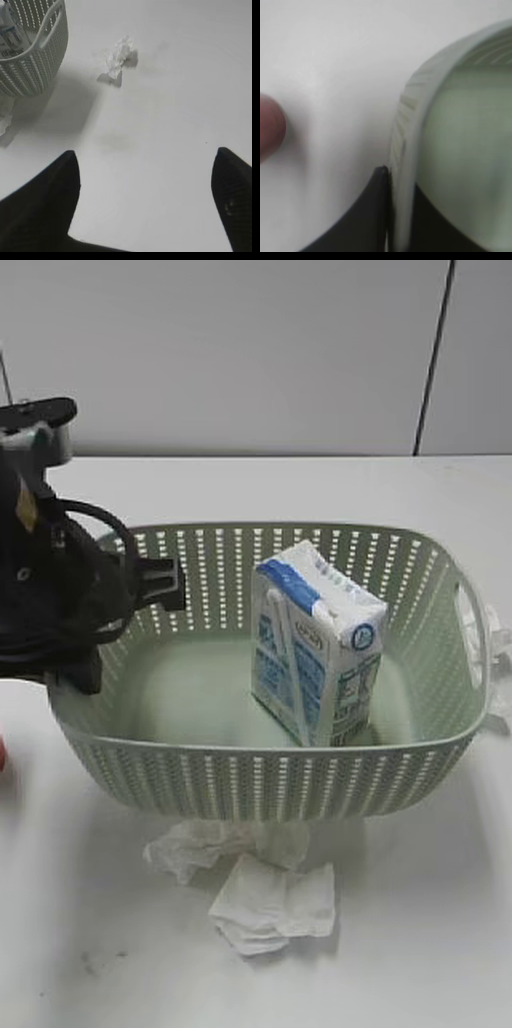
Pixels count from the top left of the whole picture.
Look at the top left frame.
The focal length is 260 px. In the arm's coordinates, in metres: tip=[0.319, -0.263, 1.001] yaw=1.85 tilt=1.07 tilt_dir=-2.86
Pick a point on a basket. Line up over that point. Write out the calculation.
Basket: pixel (27, 68)
Where the gripper would land: (147, 250)
Offset right in the image ≈ -0.131 m
Offset up in the image ≈ 0.170 m
Image right, in the arm's axes = (cos(yaw), sin(yaw)) = (cos(1.85), sin(1.85)) = (-0.276, 0.961)
Image up, in the arm's axes = (-sin(yaw), cos(yaw)) = (-0.961, -0.276)
Move = offset right × image right + offset up × image up = -0.131 × (-0.276, 0.961) + 0.170 × (-0.961, -0.276) = (-0.127, -0.173) m
Goal = tip + move = (0.319, -0.263) + (-0.127, -0.173) = (0.192, -0.436) m
Length of the move = √((-0.127)² + (-0.173)²) = 0.215 m
Lined up already (within 0.02 m)? 0.215 ≥ 0.02, so no
